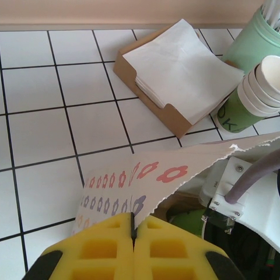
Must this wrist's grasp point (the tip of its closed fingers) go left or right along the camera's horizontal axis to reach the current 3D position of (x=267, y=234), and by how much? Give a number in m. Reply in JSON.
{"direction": "right", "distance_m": 0.091}

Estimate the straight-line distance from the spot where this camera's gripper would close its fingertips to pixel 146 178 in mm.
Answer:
29

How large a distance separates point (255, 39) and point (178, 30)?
0.16 metres

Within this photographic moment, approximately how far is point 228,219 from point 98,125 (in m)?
0.30

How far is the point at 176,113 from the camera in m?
0.42

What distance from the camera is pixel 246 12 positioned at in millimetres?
702

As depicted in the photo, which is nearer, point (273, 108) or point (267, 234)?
point (267, 234)

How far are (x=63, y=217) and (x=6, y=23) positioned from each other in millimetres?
422

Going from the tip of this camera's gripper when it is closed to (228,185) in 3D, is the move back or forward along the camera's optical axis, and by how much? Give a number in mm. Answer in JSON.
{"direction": "forward", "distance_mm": 82}

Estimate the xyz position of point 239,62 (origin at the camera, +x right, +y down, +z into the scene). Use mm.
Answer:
(220, -173, 518)

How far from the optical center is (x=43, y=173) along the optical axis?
14.23 inches

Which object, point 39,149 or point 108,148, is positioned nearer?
point 39,149

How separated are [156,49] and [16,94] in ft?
0.95

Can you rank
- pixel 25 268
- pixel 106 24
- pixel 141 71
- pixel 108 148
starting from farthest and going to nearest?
pixel 106 24 → pixel 141 71 → pixel 108 148 → pixel 25 268

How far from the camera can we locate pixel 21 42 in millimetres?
460

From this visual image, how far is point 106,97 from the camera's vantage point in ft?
1.51

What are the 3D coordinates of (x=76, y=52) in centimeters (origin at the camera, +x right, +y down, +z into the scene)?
(-13.7, -18.8, 48.8)

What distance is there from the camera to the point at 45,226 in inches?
13.00

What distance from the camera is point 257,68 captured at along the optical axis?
39.1cm

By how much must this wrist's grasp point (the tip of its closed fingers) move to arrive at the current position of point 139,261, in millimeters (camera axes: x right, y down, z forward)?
(2, -3, -33)

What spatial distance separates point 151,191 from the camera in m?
0.10

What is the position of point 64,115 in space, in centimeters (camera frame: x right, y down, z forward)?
(-13.8, -4.5, 41.6)

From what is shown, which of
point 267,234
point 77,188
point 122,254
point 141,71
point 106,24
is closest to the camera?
point 122,254

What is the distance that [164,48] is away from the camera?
0.50 meters

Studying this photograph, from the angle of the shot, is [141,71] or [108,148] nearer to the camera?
[108,148]

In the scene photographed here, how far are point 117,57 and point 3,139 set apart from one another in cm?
25.7
